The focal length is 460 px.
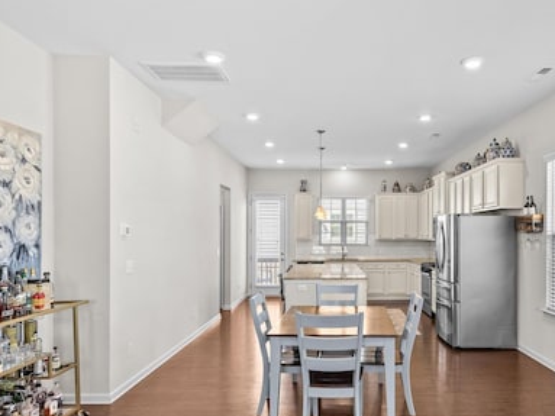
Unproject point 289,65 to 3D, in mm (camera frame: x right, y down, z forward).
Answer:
(119, -1178, 3982)

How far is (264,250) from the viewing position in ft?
33.2

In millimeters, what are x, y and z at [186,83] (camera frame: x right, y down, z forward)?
(-820, -1154, 4599)

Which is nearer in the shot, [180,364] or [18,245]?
[18,245]

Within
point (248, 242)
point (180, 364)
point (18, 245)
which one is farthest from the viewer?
point (248, 242)

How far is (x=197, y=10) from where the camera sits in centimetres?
312

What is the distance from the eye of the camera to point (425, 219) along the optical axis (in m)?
8.79

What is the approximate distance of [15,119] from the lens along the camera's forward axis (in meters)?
3.68

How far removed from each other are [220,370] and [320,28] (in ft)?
11.2

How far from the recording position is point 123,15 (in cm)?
327

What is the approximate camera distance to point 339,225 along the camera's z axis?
391 inches

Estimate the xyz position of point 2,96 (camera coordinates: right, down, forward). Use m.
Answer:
(-1.85, -0.75, 3.55)

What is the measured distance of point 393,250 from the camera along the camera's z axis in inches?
383

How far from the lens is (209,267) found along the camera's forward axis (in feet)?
23.3

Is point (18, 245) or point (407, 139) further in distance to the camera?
point (407, 139)

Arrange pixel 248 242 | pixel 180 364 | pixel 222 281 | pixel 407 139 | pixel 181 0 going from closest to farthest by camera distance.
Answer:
pixel 181 0 < pixel 180 364 < pixel 407 139 < pixel 222 281 < pixel 248 242

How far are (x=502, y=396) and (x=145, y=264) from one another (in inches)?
139

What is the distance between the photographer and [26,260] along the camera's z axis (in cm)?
367

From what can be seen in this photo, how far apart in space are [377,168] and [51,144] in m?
6.94

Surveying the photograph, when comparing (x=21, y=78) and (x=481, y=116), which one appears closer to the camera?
(x=21, y=78)

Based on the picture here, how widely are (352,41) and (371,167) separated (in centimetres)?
634

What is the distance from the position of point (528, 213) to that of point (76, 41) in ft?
15.0

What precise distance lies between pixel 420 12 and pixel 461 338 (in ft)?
12.8
